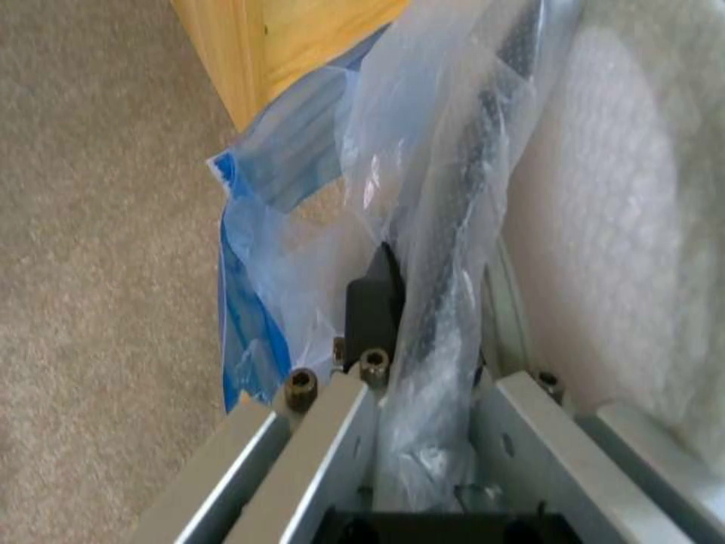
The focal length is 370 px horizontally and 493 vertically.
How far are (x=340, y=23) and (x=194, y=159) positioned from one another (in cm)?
20.5

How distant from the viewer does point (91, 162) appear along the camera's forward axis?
0.41 metres

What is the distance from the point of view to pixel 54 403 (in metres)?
0.36

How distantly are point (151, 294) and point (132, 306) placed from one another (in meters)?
0.02

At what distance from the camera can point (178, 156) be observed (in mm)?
430

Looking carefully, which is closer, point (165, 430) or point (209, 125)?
point (165, 430)

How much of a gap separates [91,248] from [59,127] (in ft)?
0.38

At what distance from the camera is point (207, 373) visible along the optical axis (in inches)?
15.40

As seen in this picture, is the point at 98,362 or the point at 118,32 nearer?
the point at 98,362

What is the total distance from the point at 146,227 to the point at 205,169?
0.08 m

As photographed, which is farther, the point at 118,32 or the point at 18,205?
the point at 118,32

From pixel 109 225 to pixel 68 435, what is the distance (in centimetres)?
16.5

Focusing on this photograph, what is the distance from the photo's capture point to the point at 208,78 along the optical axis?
0.46 m

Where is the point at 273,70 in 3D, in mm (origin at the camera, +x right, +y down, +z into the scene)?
(-89, -155, 371)

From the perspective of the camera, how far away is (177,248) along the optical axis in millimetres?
410

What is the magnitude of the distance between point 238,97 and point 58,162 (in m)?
0.21

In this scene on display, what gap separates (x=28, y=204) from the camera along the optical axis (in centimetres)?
38.9

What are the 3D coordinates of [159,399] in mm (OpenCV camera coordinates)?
(-208, 96, 378)

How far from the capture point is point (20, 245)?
0.38 metres

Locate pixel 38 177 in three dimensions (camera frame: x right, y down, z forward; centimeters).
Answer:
(-35.1, -8.1, 39.6)

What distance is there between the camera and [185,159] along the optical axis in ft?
1.41
